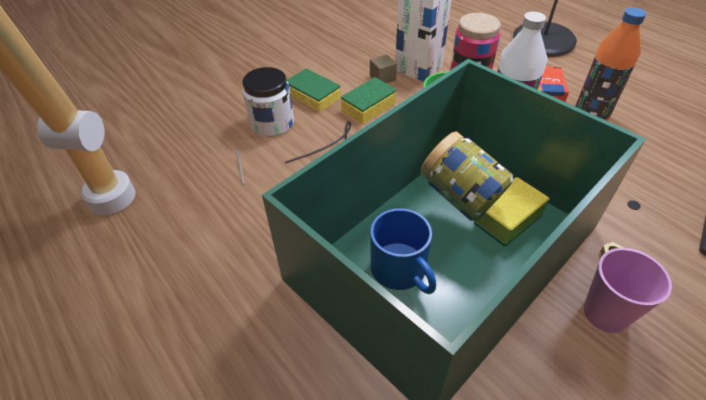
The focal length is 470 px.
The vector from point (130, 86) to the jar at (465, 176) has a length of 28.7 inches.
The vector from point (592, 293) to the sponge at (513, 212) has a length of 5.8 inches.
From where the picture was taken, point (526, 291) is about 20.1 inches away.
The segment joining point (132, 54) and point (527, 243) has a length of 36.0 inches.
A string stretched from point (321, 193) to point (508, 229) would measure 10.3 inches.
